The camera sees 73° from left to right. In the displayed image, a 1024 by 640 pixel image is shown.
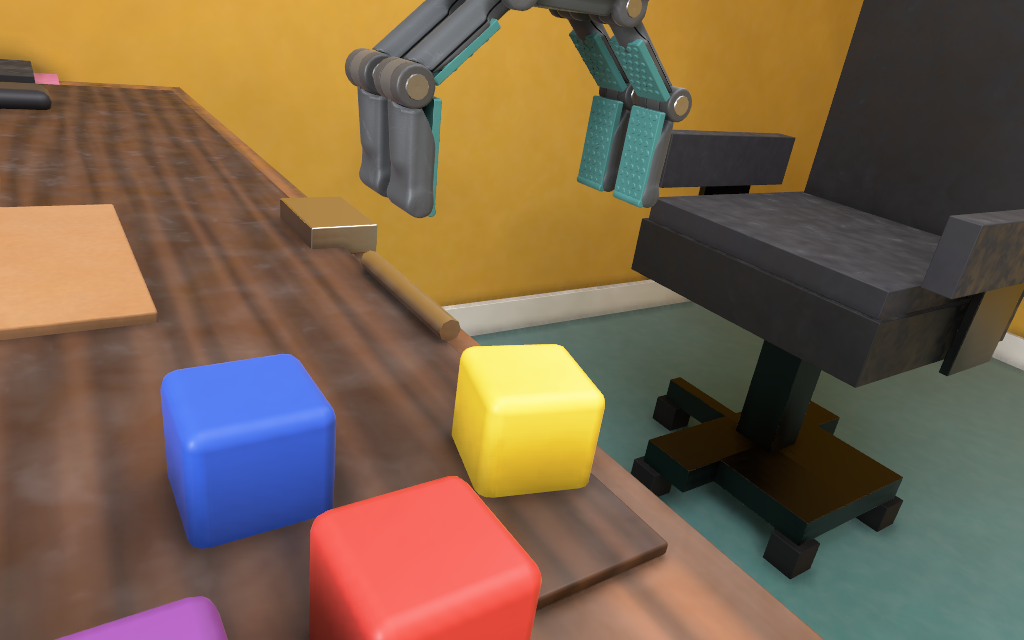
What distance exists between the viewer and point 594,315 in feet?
8.240

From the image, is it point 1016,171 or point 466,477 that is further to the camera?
point 1016,171

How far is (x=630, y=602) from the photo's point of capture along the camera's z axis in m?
0.312

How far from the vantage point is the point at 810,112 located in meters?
2.761

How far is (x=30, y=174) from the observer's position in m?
0.737

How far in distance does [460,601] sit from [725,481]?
1424 millimetres

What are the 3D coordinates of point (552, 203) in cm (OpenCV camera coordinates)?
(13.1, -37.7, 222.4)

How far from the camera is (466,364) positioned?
0.371m

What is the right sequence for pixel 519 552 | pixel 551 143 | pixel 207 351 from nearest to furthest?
pixel 519 552, pixel 207 351, pixel 551 143

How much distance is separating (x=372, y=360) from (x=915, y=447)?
77.63 inches

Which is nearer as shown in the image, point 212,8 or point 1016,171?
point 1016,171

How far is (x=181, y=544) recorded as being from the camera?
0.976 feet

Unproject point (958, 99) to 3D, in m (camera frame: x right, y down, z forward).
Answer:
(0.940, -0.464, 1.447)

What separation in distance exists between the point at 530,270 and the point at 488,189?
13.64 inches

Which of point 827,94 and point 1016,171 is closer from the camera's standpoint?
point 1016,171

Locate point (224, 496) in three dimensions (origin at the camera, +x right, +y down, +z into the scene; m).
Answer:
(-0.122, 0.075, 0.291)

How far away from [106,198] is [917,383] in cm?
247.5

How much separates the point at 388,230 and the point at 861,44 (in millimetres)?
1271

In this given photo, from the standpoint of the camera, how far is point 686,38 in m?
2.246

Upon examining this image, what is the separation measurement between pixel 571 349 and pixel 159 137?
149.2cm

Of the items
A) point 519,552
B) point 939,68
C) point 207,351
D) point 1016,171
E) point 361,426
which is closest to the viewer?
point 519,552

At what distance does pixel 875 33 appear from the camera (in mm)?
1570

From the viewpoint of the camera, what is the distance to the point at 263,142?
165.4 centimetres
